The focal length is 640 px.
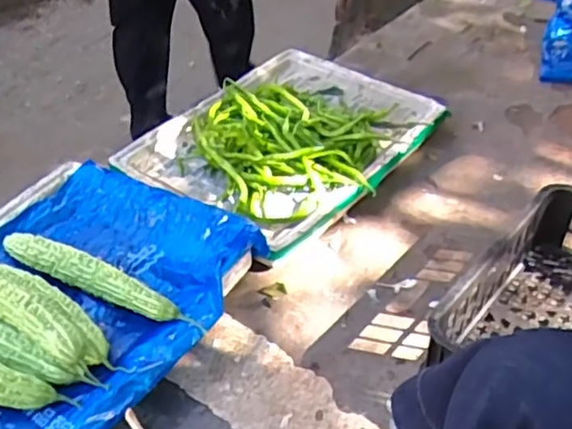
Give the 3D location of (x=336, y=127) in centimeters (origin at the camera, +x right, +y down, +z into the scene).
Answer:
(9.9, -17.0, 126.0)

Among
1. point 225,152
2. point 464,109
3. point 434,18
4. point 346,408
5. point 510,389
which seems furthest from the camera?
point 434,18

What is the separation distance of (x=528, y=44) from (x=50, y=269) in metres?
1.41

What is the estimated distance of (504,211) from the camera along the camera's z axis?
122.6 cm

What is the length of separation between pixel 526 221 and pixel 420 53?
0.84 m

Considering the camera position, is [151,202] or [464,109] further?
[464,109]

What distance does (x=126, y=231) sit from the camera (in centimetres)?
111.7

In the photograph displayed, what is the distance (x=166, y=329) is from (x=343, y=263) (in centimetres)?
33.5

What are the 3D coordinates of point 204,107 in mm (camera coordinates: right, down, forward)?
(-177, -233, 1398)

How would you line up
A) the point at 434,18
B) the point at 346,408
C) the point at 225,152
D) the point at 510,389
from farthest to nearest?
the point at 434,18, the point at 225,152, the point at 346,408, the point at 510,389

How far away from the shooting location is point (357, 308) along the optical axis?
1.04m

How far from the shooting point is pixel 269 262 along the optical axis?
1073mm

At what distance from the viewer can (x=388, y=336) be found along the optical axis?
39.42 inches

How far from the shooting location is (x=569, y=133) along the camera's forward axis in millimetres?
1422

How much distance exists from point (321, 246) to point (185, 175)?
1.029 feet

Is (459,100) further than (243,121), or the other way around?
(459,100)

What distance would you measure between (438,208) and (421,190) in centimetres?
5.9

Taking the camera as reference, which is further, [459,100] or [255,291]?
[459,100]

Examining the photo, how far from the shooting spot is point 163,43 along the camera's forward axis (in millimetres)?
2377

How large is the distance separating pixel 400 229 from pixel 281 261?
261 millimetres

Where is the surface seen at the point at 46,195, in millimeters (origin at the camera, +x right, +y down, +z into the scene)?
(-441, -34, 1178)

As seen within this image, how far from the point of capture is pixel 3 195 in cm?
215.2

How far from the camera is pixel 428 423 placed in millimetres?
551
